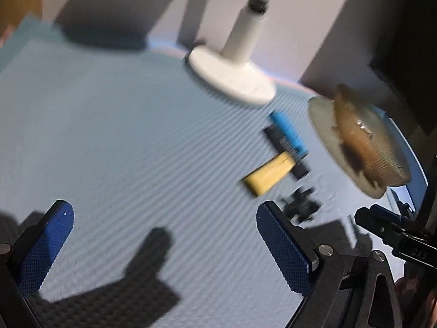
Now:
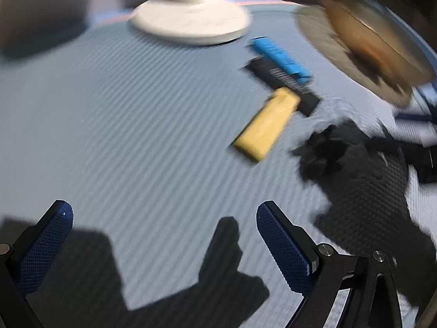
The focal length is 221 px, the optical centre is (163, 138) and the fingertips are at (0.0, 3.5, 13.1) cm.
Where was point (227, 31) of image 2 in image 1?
[256, 97]
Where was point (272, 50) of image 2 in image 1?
[285, 123]
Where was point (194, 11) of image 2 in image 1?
[236, 71]
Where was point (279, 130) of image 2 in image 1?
[276, 181]
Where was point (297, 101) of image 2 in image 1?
[292, 165]
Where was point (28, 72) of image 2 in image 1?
[85, 60]
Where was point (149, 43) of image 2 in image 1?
[197, 85]
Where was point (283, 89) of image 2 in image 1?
[285, 154]
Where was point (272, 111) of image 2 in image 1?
[275, 166]
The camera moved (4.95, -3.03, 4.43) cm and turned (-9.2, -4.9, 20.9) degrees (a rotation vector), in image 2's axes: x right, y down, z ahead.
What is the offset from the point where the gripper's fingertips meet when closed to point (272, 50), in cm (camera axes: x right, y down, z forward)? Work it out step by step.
Same point in image 1: (285, 123)
Lens distortion: noticeable, but triangulation still works here
With the camera's turn undone = (285, 123) rotated by (9.2, 4.9, -20.9) degrees = (295, 35)
Shift in x = 295 - 272 = 23 px
Pixels from centre = 295 - 163 = 132 px
Depth = (focal length × move right - pixels from centre × move ahead) / shift = (221 × 4.95 - 132 × 4.43) / 23 = (1093.95 - 584.76) / 23 = 509.19 / 23 = 22.1 cm
Right of the camera ≈ 12.9 cm
Down from the camera ≈ -10.3 cm
From the fingertips = (right, down, depth) - fingertips = (12.9, -10.3, 22.1) - (0.0, 3.5, 13.1) = (12.9, -13.8, 9.0) cm
Would the fingertips close on that exact spot? no
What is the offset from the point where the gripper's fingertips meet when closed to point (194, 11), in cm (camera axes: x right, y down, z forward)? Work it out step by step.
Same point in image 1: (236, 71)
Lens distortion: noticeable, but triangulation still works here
With the camera's turn undone = (236, 71) rotated by (9.2, 4.9, -20.9) degrees = (225, 0)
Shift in x = 225 - 194 = 31 px
Pixels from centre = 225 - 163 = 62 px
Depth = (focal length × move right - pixels from centre × move ahead) / shift = (221 × 4.95 - 62 × 4.43) / 31 = (1093.95 - 274.66) / 31 = 819.29 / 31 = 26.4 cm
Right of the camera ≈ 4.2 cm
Down from the camera ≈ -17.4 cm
From the fingertips = (right, down, depth) - fingertips = (4.2, -17.4, 26.4) - (0.0, 3.5, 13.1) = (4.2, -20.9, 13.3) cm
Would the fingertips close on that exact spot? no
